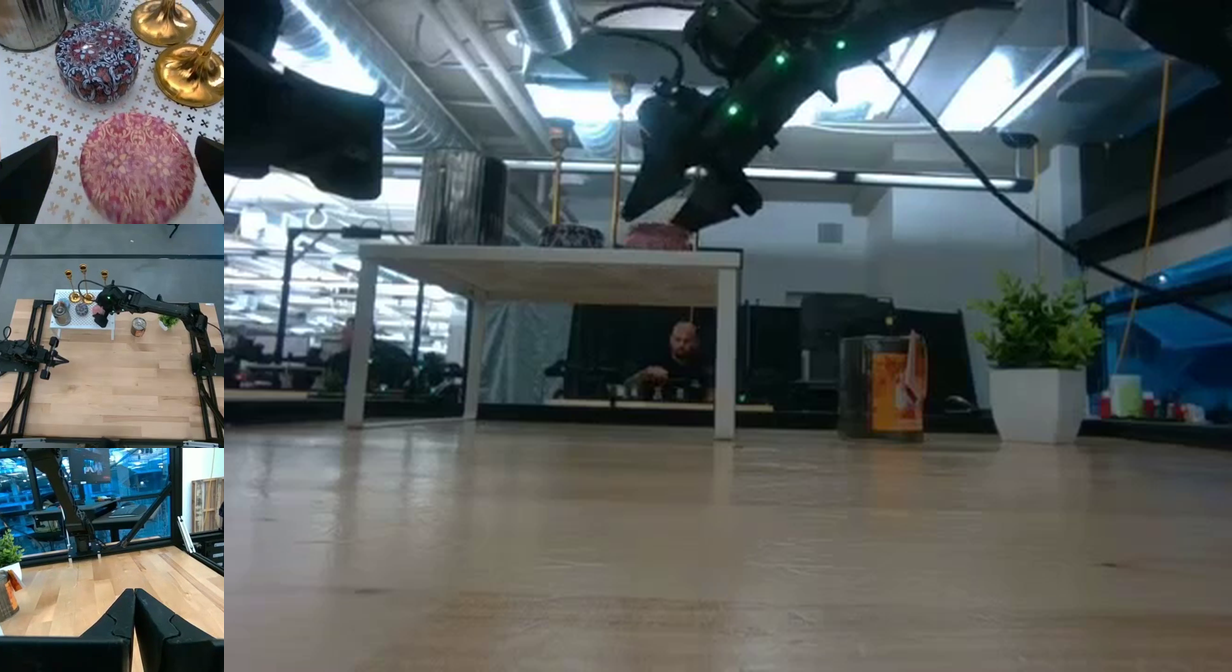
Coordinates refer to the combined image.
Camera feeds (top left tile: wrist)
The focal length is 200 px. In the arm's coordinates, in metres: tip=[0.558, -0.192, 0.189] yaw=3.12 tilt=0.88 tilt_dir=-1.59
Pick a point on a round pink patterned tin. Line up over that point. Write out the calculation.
Round pink patterned tin: pixel (139, 165)
Spot straight below the gripper: (128, 146)
Gap right in the image: about 0.002 m
Gap up in the image: about -0.013 m
Image right, in the arm's axes = (cos(yaw), sin(yaw)) = (cos(3.12), sin(3.12)) = (-1.000, 0.022)
Image up, in the arm's axes = (-sin(yaw), cos(yaw)) = (-0.022, -1.000)
Move = gap right * image right + gap up * image up = 0.002 * (-1.000, 0.022) + (-0.013) * (-0.022, -1.000) = (-0.002, 0.013) m
Target = tip + move = (0.558, -0.192) + (-0.002, 0.013) = (0.556, -0.179) m
Distance to move = sqrt((-0.002)^2 + 0.013^2) = 0.013 m
Lined up before the move (within 0.02 m)? 0.013 < 0.02, so yes
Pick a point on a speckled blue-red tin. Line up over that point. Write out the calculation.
Speckled blue-red tin: pixel (98, 59)
Spot straight below the gripper: (128, 146)
Gap right in the image: about -0.019 m
Gap up in the image: about 0.061 m
Image right, in the arm's axes = (cos(yaw), sin(yaw)) = (cos(3.12), sin(3.12)) = (-1.000, 0.022)
Image up, in the arm's axes = (-sin(yaw), cos(yaw)) = (-0.022, -1.000)
Move = gap right * image right + gap up * image up = -0.019 * (-1.000, 0.022) + 0.061 * (-0.022, -1.000) = (0.018, -0.061) m
Target = tip + move = (0.558, -0.192) + (0.018, -0.061) = (0.576, -0.253) m
Distance to move = sqrt(0.018^2 + (-0.061)^2) = 0.064 m
Lined up before the move (within 0.02 m)? 0.064 >= 0.02, so no
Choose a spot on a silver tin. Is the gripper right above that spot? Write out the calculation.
Silver tin: pixel (27, 22)
Spot straight below the gripper: (128, 146)
Gap right in the image: about -0.081 m
Gap up in the image: about 0.111 m
Image right, in the arm's axes = (cos(yaw), sin(yaw)) = (cos(3.12), sin(3.12)) = (-1.000, 0.022)
Image up, in the arm's axes = (-sin(yaw), cos(yaw)) = (-0.022, -1.000)
Move = gap right * image right + gap up * image up = -0.081 * (-1.000, 0.022) + 0.111 * (-0.022, -1.000) = (0.079, -0.113) m
Target = tip + move = (0.558, -0.192) + (0.079, -0.113) = (0.637, -0.305) m
Distance to move = sqrt(0.079^2 + (-0.113)^2) = 0.138 m
Lined up (within 0.02 m)? 0.138 >= 0.02, so no
